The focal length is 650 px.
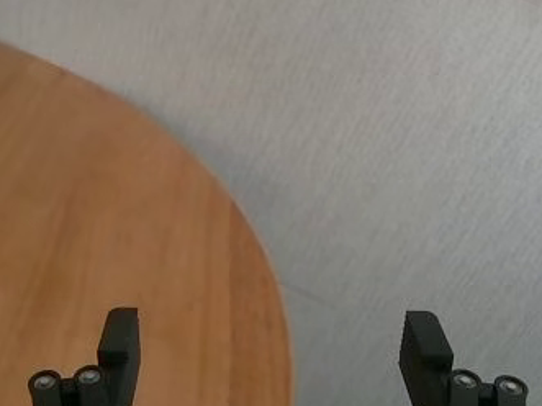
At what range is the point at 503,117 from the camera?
51.9cm

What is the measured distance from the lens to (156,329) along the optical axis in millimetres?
353

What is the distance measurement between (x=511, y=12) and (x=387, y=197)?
0.181 meters

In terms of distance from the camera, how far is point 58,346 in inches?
12.55

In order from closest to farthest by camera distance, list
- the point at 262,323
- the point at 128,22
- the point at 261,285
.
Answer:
the point at 262,323 < the point at 261,285 < the point at 128,22

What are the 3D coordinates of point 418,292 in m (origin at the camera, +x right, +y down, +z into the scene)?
(0.134, 0.081, 0.607)

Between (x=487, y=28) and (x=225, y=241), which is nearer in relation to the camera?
(x=225, y=241)

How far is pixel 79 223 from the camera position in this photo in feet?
1.325

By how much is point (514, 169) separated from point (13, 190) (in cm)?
38.7

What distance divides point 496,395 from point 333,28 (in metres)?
0.414

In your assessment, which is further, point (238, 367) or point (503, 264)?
point (503, 264)

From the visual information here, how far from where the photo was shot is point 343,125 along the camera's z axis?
0.548 meters

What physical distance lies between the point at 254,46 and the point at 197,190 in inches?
5.36

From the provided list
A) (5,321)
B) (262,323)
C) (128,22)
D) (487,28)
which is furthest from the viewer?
(128,22)

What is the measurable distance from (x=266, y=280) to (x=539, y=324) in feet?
0.993

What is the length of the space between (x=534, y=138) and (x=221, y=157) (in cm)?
26.1

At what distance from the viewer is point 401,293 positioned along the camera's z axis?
612mm

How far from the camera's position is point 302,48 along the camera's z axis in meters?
0.526

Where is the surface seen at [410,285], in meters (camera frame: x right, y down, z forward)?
(0.126, 0.075, 0.606)

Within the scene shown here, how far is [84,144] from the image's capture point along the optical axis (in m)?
0.481

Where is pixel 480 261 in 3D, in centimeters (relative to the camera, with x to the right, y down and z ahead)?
(18.2, 5.0, 58.0)

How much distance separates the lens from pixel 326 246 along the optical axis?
60.4 centimetres
